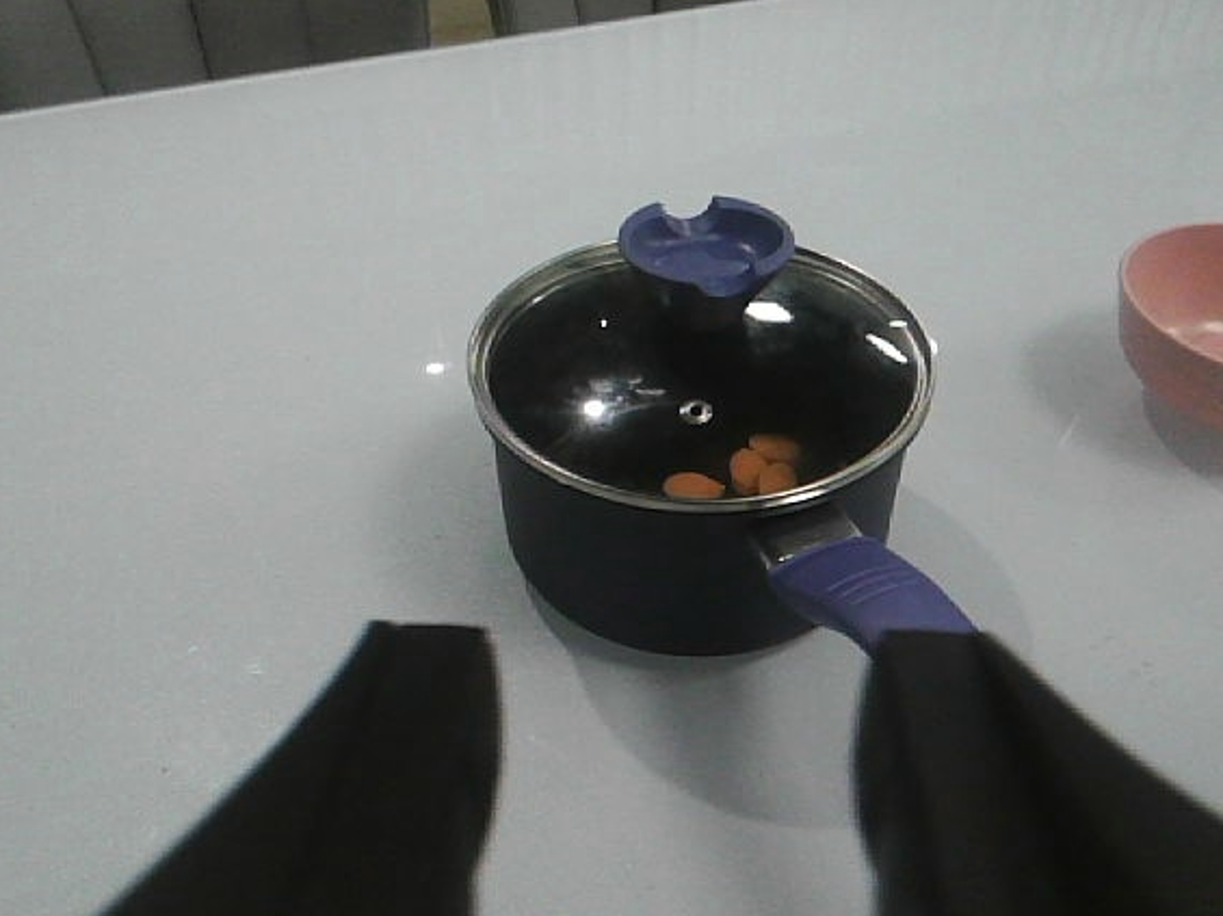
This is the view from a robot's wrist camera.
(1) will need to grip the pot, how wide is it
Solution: 6 inches.
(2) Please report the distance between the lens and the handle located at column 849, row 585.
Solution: 12 inches.
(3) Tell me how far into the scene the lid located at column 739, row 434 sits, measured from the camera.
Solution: 18 inches.
